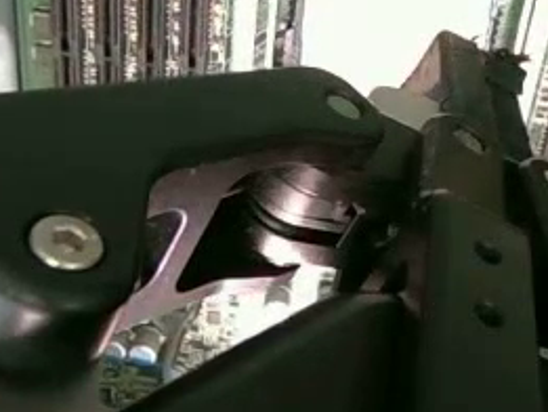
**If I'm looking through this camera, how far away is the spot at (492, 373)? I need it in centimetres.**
Somewhere near 7.6 cm.

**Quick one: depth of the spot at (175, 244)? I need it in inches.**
4.1 in, roughly.

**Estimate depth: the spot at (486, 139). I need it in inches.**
Roughly 5.0 in from the viewpoint.

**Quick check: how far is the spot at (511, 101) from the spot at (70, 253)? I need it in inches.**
They're about 3.7 in apart.

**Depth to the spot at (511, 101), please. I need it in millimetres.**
Roughly 144 mm.

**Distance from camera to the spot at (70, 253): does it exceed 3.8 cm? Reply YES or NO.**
YES

